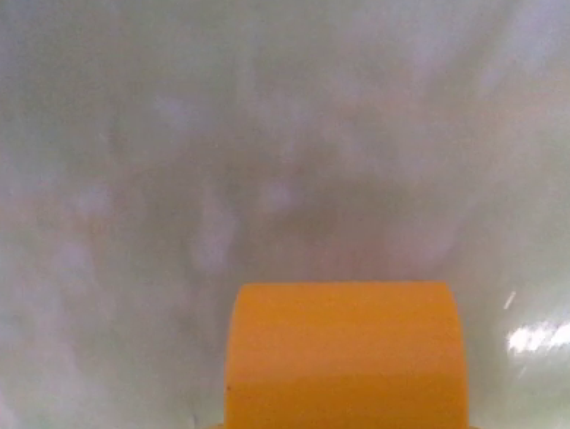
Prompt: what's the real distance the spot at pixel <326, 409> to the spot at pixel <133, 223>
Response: 0.060 metres.

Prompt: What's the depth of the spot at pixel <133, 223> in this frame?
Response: 0.112 metres.

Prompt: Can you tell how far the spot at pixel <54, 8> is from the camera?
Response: 0.108 metres.

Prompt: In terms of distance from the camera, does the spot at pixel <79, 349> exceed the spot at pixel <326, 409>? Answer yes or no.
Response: Yes.

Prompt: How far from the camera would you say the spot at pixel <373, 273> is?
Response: 0.106 metres.

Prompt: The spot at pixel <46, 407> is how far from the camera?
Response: 0.123 metres.

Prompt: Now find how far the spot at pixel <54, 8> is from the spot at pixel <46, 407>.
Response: 0.079 metres.

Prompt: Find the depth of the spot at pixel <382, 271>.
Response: 0.106 metres.

